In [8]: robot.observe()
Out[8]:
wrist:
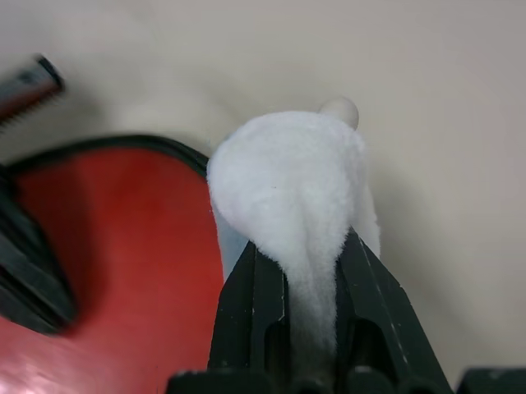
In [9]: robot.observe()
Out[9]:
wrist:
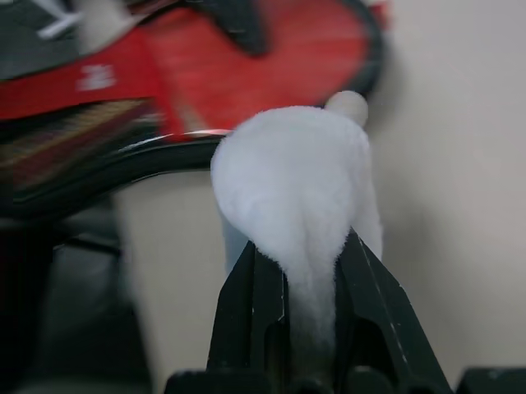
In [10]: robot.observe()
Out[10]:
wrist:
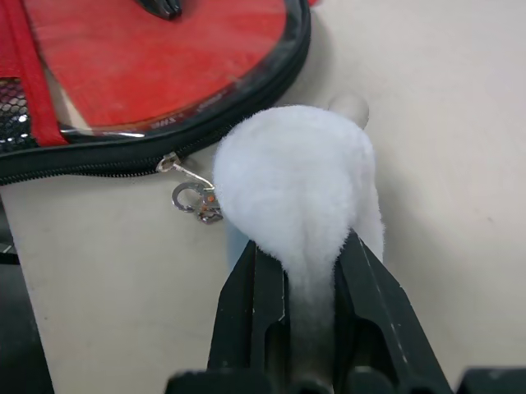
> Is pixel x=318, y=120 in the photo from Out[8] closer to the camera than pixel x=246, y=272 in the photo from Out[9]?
no
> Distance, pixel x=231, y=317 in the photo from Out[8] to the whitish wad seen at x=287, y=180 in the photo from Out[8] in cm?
3.2 cm
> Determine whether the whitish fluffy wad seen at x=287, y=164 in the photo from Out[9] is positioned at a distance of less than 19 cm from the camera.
yes
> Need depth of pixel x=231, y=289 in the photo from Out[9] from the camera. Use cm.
6.5 cm
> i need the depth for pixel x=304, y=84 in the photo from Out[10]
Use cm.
19.8 cm
